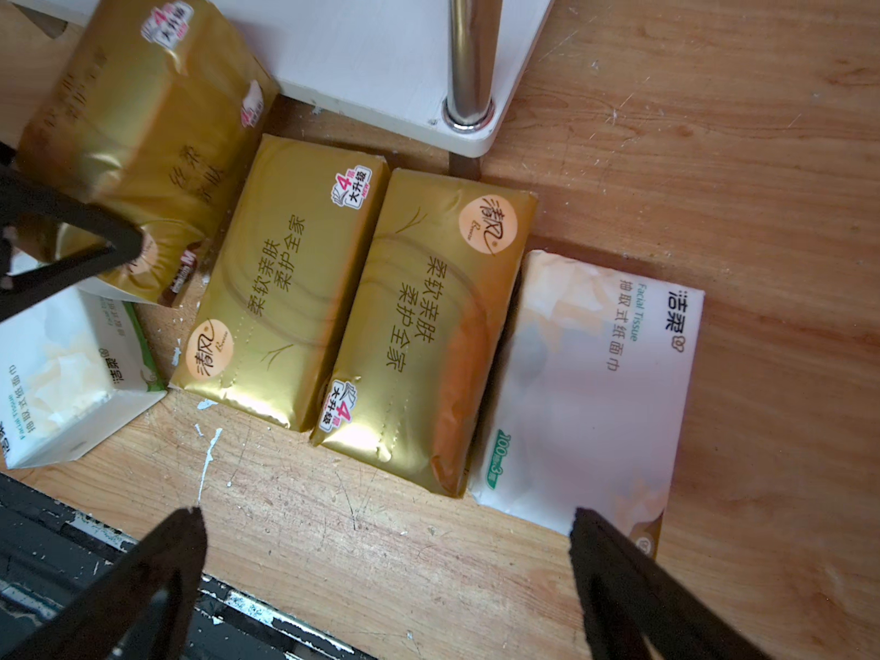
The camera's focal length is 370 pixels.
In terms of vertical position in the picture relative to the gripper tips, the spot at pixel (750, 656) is further down.
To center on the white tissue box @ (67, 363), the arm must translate left.
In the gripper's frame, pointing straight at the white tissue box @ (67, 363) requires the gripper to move down.
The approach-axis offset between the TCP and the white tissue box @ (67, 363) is 144 millimeters.
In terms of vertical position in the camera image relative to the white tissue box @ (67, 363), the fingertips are further down.
